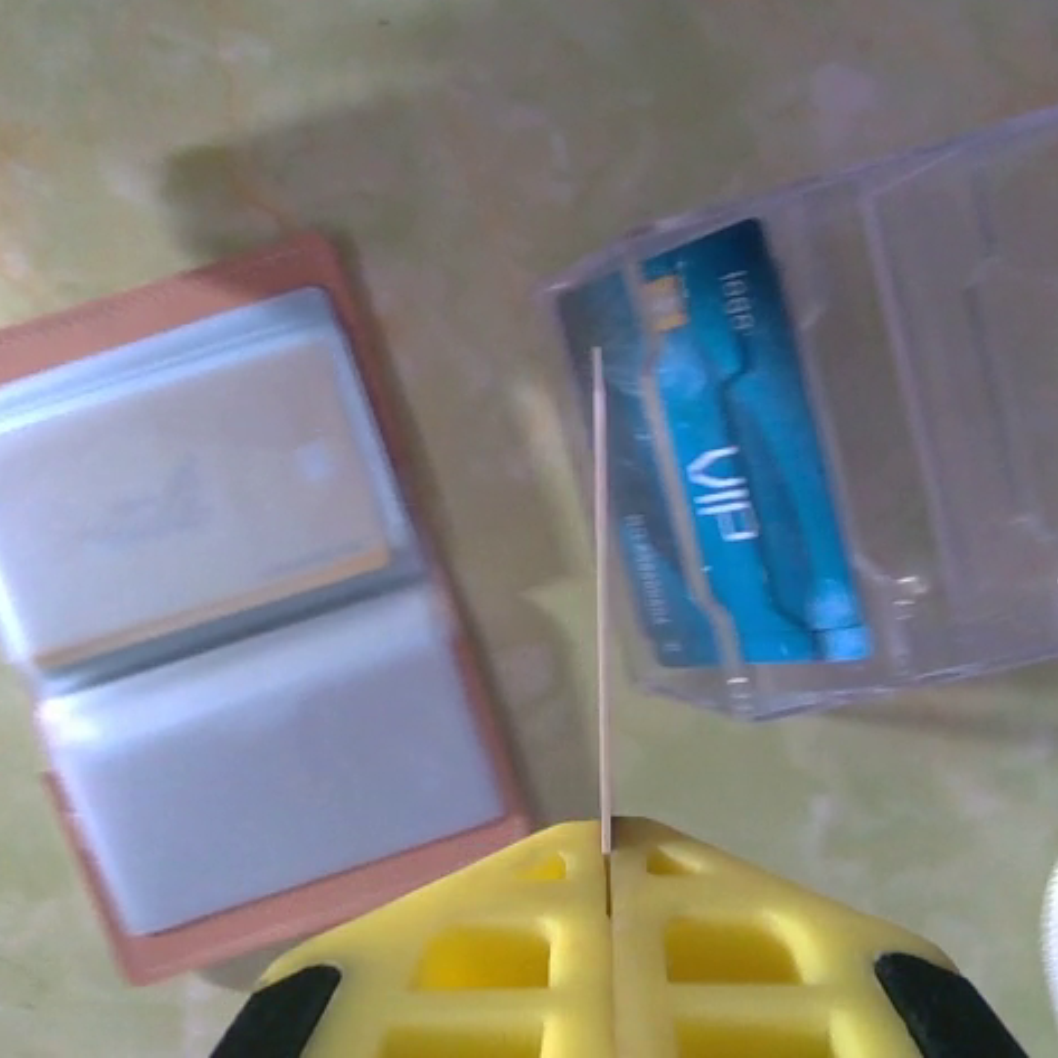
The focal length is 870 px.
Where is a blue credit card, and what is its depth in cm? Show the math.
Pixel: (721, 370)
Edges: (659, 256), (764, 663)
Apparent size = √((764 - 659)² + (663 - 256)²) = 420 px
Real size ≈ 9.2 cm
Distance from the camera = focal length · real size / apparent size = 870 · 9.2 / 420 = 19.1 cm
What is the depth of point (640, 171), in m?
0.21
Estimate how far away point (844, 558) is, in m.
0.18
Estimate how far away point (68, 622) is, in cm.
19.7
